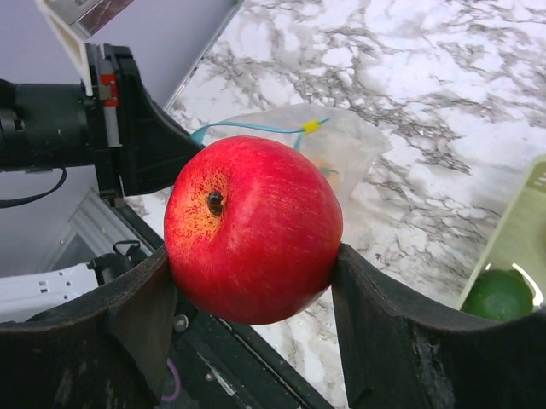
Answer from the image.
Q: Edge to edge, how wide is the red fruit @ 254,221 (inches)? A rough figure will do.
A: 3 in
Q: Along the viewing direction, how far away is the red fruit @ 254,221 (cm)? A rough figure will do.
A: It's roughly 11 cm from the lens.
